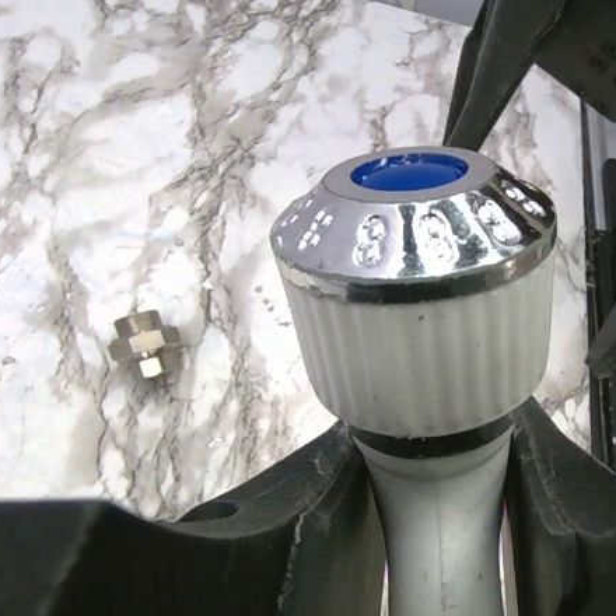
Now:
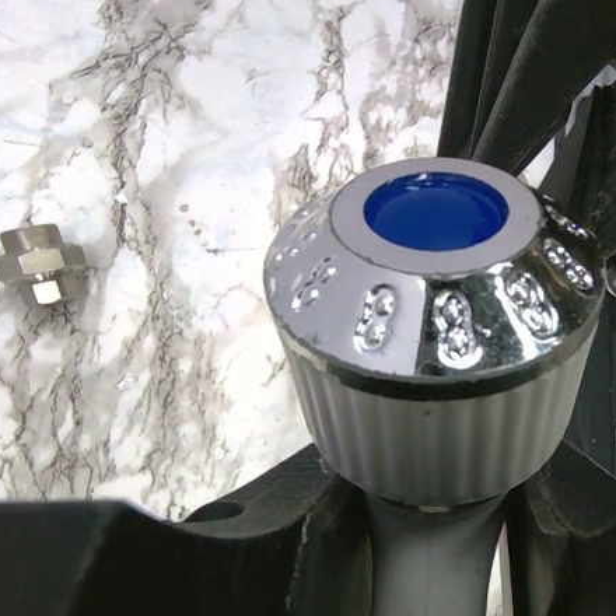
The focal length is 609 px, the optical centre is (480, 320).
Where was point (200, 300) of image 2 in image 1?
[275, 367]
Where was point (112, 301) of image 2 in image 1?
[202, 372]
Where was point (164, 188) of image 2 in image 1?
[242, 274]
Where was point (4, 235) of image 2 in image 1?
[117, 322]
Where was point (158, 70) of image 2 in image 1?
[234, 177]
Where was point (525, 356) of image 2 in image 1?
moved
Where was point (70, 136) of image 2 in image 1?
[166, 238]
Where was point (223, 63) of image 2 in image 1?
[286, 165]
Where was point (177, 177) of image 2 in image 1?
[252, 263]
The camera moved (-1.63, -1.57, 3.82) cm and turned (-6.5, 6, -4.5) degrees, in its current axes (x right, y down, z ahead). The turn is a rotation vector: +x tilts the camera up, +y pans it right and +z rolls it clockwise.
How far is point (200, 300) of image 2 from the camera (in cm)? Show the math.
In image 1: (275, 367)
Lens distortion: small
Without the rotation = (275, 367) rotated by (6.5, -6, 4.5) degrees = (201, 279)
Shift in y = 279 - 300 = -21 px
Pixels from centre = 279 - 320 = -41 px
Depth = (focal length * move down - pixels from centre * move ahead) / shift = (609 * (-1.57) - (-41) * 3.82) / (-21) = (-956.13 - (-156.62)) / (-21) = -799.51 / (-21) = 38.1 cm
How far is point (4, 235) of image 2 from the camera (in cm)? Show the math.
In image 1: (117, 322)
Lens distortion: too large to triangulate
Depth by eye: about 32.5 cm
